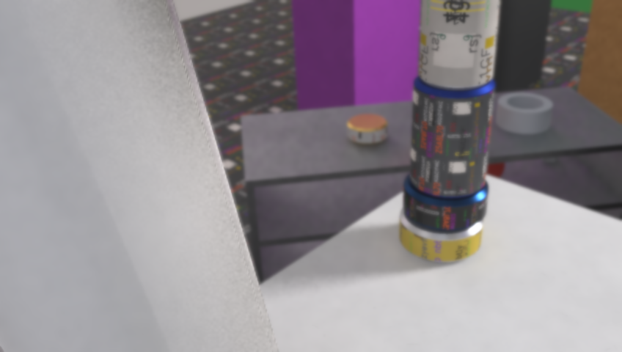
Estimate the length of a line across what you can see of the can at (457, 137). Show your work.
Actual size: about 7.1 cm
Edge pixels: (412, 135), (489, 139)
Size in pixels = sqrt((489 - 412)^2 + (139 - 135)^2) = 77 px
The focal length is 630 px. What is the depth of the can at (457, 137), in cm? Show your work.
Depth = focal length * actual size / size in pixels = 630 * 7.1 / 77 = 58.1 cm
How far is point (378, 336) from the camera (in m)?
0.548
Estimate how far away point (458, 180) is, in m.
0.594
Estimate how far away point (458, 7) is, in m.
0.520
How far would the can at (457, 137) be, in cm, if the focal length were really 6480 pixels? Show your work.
Depth = focal length * actual size / size in pixels = 6480 * 7.1 / 77 = 597.5 cm
